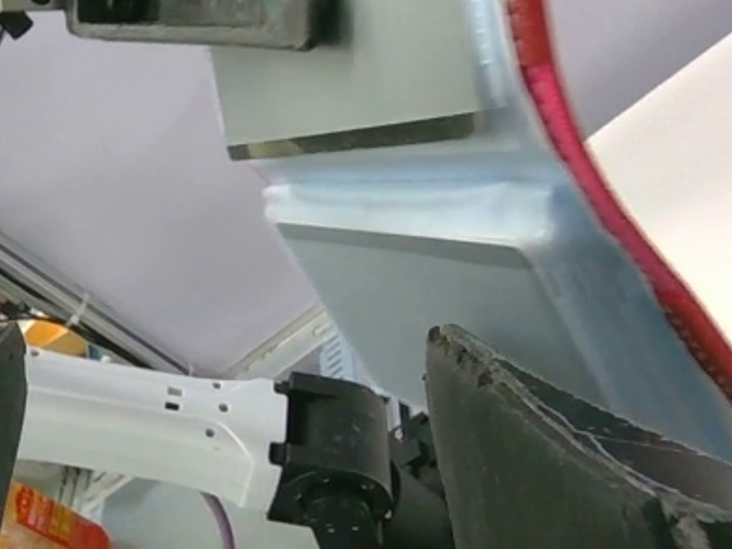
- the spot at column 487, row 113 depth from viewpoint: 120 mm
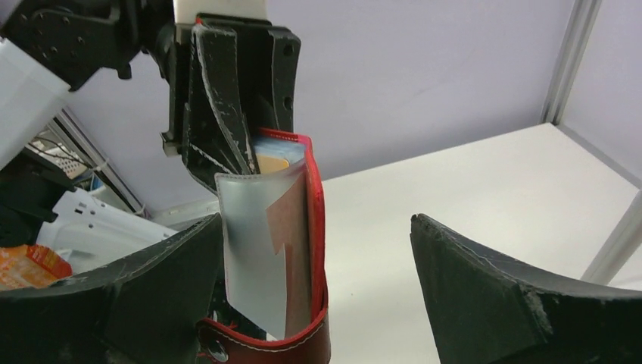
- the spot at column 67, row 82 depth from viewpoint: 257 mm
